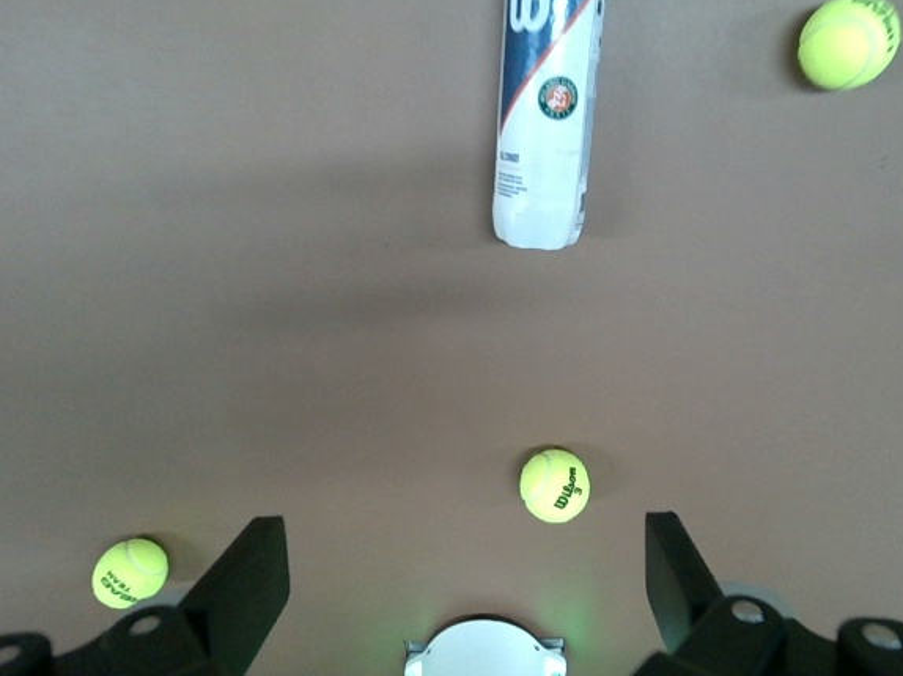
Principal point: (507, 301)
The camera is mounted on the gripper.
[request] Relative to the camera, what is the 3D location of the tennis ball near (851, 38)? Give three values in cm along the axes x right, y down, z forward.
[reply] 24.8, -18.9, 43.4
